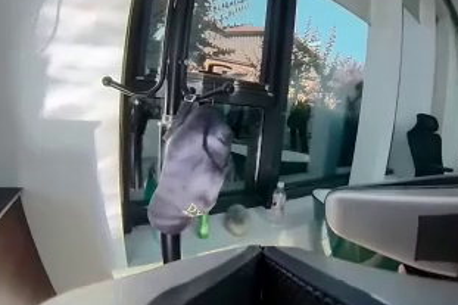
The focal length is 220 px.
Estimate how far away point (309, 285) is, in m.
0.07
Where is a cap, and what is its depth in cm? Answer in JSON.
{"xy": [190, 174], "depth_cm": 37.1}
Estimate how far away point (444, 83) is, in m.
2.29
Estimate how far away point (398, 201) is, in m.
0.08
